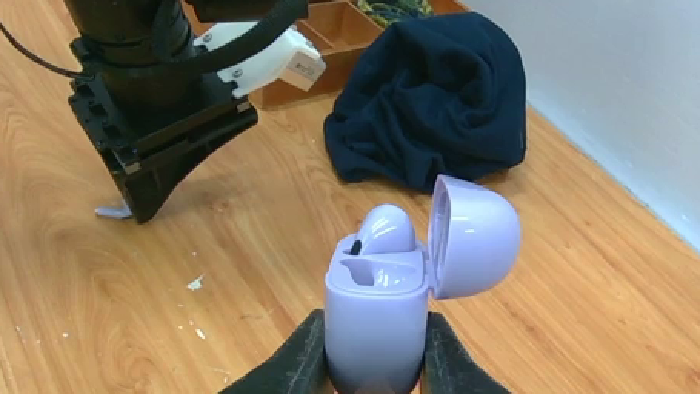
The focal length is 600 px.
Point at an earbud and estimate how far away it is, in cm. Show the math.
Pixel: (386, 230)
Edges: (358, 231), (412, 226)
Span in pixels = √((412 - 358)² + (231 - 226)²) = 54 px
Real span ≈ 1.2 cm
Distance from the camera = focal length × real span / span in pixels = 600 × 1.2 / 54 = 13.3 cm
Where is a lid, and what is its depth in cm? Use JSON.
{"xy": [473, 240], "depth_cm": 11.2}
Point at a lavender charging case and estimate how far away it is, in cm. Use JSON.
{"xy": [376, 302], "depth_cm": 10.8}
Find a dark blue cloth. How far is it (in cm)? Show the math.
Pixel: (431, 102)
Edges: (327, 116), (524, 93)
Span in pixels = √((524 - 327)² + (116 - 93)²) = 198 px
Real span ≈ 19.0 cm
Distance from the camera = focal length × real span / span in pixels = 600 × 19.0 / 198 = 57.6 cm
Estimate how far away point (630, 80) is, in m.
0.672
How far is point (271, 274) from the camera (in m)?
0.442
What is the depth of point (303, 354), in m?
0.112
